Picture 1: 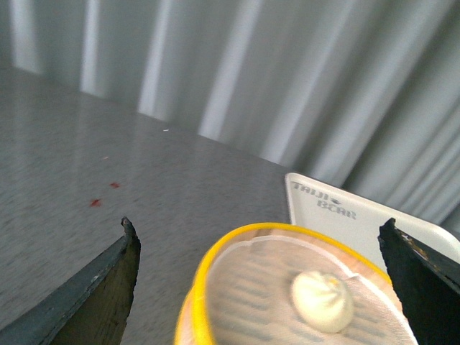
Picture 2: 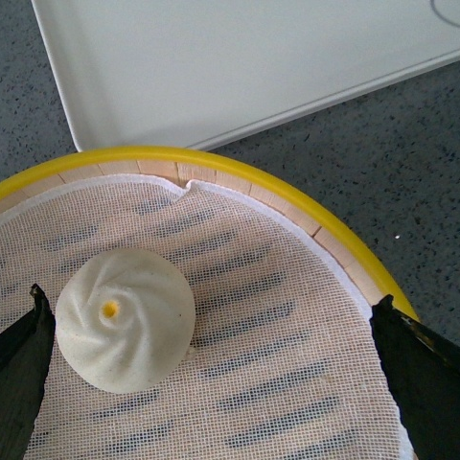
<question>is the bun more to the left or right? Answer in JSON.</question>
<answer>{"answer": "left"}</answer>
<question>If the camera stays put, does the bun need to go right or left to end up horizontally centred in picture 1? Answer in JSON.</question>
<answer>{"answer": "left"}</answer>
